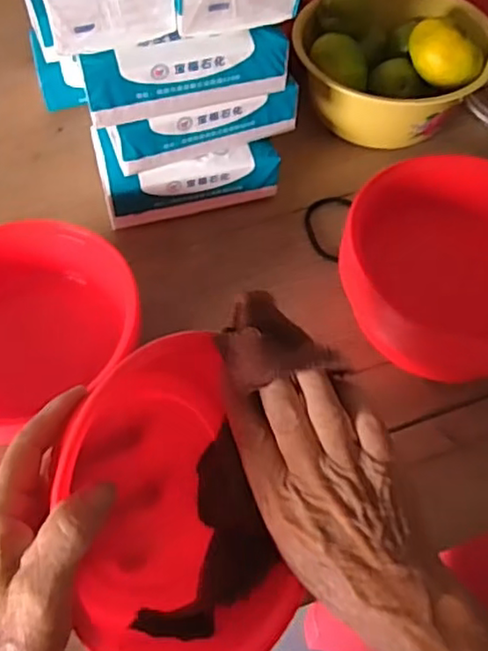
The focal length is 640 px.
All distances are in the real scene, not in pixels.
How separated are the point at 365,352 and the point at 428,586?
21.5 cm

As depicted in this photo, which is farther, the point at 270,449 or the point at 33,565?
the point at 270,449

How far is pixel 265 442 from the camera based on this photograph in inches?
13.84

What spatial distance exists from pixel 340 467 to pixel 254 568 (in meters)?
0.091

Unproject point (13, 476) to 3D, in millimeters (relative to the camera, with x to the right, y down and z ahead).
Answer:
(-110, 71, 306)

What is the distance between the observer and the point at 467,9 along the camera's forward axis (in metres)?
0.615

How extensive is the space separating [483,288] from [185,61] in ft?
0.906

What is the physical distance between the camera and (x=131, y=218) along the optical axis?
0.587 meters

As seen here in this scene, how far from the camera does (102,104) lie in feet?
1.507

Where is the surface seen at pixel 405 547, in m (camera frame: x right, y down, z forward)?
(0.077, 0.106, 0.344)

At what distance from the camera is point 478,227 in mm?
497

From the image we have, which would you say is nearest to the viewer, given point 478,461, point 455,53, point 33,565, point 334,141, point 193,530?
point 33,565

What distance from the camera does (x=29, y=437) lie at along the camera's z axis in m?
0.322

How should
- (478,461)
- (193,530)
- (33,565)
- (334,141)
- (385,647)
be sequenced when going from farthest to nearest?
(334,141) > (478,461) > (193,530) > (385,647) > (33,565)

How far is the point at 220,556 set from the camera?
1.288 ft

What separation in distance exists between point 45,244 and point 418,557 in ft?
1.012

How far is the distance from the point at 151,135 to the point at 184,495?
0.280 meters

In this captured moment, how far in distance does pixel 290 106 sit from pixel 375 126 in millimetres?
105

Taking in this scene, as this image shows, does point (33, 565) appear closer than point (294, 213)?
Yes

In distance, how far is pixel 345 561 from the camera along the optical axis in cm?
33.7

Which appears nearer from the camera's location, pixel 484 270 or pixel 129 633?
pixel 129 633

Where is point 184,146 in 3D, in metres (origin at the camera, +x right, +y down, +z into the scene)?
(-0.051, -0.154, 0.535)

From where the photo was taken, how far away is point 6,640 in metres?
0.270
